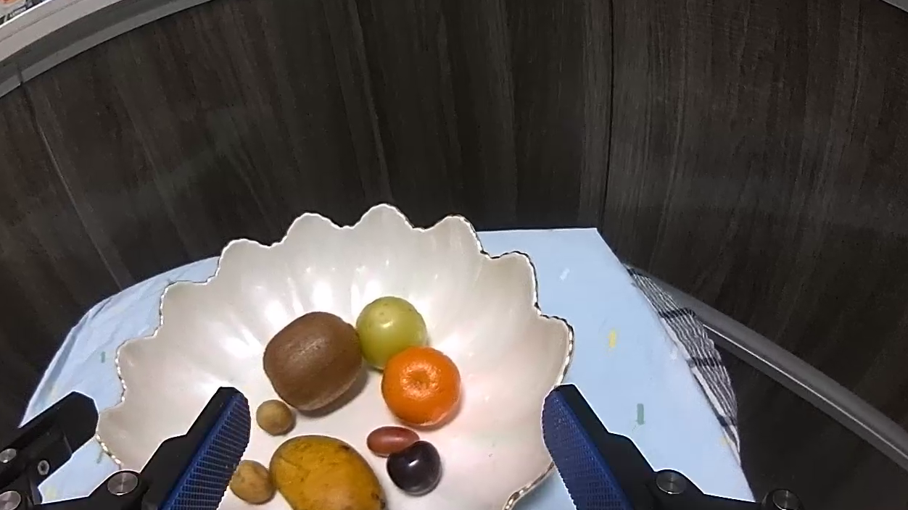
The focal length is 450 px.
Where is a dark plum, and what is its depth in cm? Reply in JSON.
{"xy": [415, 466], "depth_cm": 22.1}
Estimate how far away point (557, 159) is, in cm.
42.7
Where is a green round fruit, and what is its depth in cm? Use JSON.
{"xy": [391, 332], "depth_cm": 28.0}
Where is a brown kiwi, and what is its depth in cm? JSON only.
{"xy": [313, 361], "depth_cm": 26.0}
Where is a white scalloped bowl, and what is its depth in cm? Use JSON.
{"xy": [317, 264], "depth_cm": 35.2}
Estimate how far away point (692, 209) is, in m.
0.323
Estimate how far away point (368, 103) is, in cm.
64.1
